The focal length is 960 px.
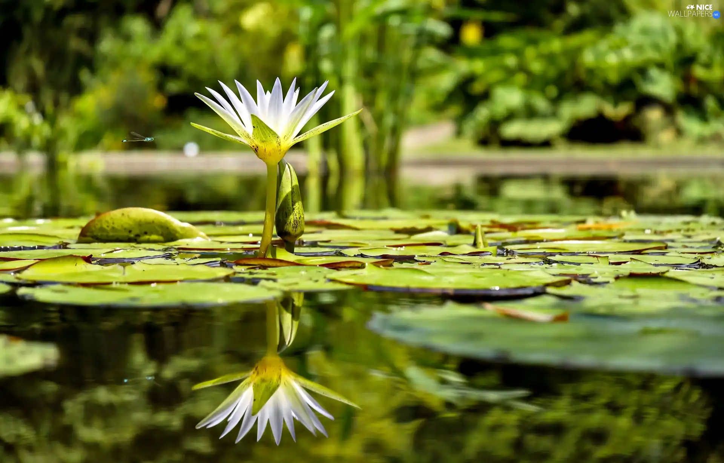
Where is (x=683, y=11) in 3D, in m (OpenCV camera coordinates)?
(4.60, -3.15, 13.72)

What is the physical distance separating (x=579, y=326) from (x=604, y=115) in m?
11.3

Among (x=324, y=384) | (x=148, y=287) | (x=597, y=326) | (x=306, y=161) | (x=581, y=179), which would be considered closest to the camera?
(x=324, y=384)

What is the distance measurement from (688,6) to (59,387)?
14104 millimetres

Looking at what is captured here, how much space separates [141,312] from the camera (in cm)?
160

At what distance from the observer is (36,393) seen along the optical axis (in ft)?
3.48

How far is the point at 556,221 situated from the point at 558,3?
12631 mm

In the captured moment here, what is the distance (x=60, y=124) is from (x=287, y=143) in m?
8.74

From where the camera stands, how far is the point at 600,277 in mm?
1868

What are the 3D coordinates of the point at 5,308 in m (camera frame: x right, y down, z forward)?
(-0.61, 0.13, 1.65)

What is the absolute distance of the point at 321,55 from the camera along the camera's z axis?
811 cm

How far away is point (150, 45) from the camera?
45.5 ft

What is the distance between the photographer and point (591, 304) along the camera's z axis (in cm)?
157

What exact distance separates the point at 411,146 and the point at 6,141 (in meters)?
5.51

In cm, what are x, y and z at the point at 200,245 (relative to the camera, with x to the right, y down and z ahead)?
(-42, 4, 249)

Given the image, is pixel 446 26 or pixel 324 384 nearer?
pixel 324 384

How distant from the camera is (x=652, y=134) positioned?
39.5 feet

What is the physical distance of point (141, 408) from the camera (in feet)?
3.28

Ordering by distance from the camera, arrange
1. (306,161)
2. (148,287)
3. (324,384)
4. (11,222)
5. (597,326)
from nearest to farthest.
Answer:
(324,384) → (597,326) → (148,287) → (11,222) → (306,161)

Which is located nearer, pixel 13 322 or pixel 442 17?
pixel 13 322

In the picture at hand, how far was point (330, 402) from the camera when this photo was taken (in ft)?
3.36

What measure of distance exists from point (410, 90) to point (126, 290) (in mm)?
6834

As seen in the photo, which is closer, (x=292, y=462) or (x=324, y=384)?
(x=292, y=462)
